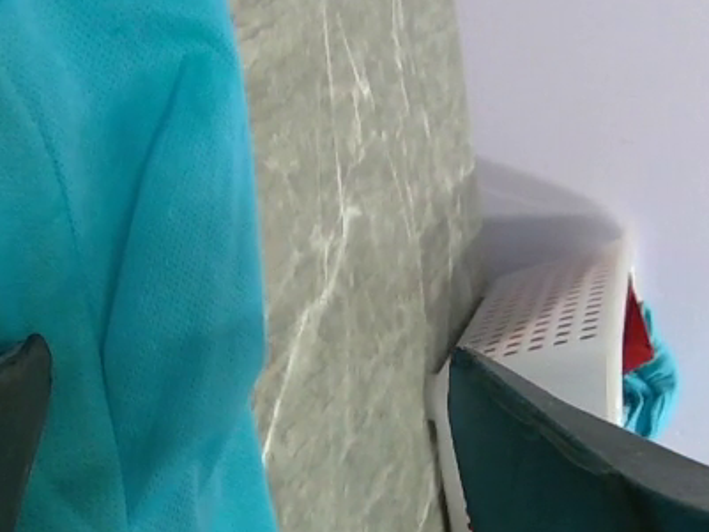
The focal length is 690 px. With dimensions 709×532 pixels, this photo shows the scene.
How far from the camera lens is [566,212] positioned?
56.8cm

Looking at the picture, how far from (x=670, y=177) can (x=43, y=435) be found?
502 millimetres

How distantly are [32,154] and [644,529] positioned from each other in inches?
5.13

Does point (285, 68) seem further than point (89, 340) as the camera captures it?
Yes

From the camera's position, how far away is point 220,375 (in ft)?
0.589

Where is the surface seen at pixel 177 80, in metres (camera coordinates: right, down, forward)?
(-0.046, -0.049, 0.178)

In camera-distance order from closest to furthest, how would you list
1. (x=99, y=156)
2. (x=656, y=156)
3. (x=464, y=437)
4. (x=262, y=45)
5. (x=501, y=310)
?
(x=464, y=437) < (x=99, y=156) < (x=262, y=45) < (x=501, y=310) < (x=656, y=156)

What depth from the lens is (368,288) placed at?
13.33 inches

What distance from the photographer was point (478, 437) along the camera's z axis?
0.128 m

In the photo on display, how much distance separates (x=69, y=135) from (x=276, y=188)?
0.110m

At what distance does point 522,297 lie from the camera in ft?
1.540

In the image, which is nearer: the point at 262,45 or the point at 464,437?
the point at 464,437

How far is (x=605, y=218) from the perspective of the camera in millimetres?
559

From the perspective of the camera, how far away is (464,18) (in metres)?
0.545

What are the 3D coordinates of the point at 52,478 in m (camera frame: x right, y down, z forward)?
(-0.066, 0.046, 0.143)

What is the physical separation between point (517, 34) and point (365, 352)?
0.323 meters

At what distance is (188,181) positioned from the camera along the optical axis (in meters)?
0.174

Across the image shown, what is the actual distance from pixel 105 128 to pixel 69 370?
5.9 centimetres

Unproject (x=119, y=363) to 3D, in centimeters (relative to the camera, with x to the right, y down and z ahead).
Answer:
(-5.7, 2.3, 16.1)

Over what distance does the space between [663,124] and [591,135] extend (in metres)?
0.048

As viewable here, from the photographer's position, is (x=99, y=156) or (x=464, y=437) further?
(x=99, y=156)

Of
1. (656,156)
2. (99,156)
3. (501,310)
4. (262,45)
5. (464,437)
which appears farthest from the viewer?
(656,156)

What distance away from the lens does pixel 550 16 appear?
0.528 m
